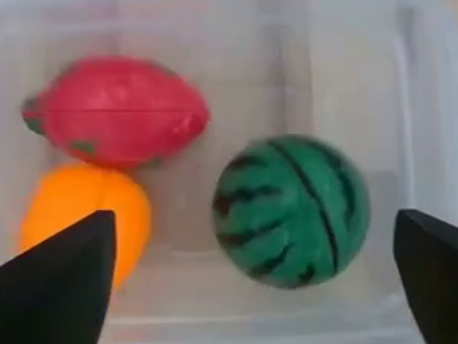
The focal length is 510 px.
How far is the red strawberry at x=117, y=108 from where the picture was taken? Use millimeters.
The camera is 191 millimeters from the red strawberry at x=117, y=108.
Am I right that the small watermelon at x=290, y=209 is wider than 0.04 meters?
Yes.
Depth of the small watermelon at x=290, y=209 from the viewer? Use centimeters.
It's about 17.8 centimeters away.
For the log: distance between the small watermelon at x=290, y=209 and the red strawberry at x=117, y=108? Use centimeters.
Around 7.4 centimeters, point to point.
